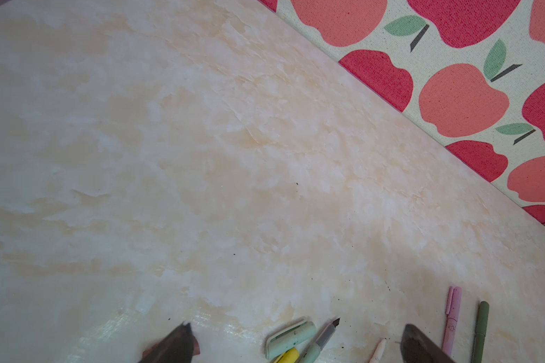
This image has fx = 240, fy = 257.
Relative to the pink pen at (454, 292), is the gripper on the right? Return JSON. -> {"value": false}
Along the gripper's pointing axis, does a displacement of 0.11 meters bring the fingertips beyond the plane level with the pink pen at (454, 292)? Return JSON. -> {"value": false}
